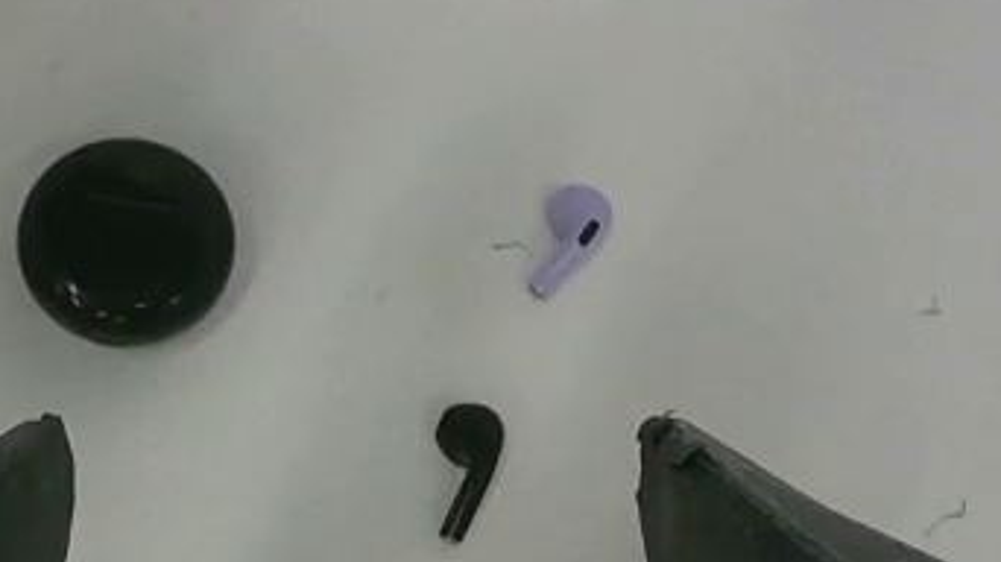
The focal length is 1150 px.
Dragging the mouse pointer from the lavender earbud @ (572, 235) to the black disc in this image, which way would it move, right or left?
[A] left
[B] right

[A] left

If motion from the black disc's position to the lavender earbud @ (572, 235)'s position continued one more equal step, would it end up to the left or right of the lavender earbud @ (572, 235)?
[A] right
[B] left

[A] right

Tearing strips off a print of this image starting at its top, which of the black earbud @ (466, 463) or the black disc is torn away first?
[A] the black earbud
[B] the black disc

[B] the black disc

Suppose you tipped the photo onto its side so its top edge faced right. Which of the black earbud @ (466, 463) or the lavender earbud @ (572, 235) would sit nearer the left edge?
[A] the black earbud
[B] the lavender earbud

[A] the black earbud

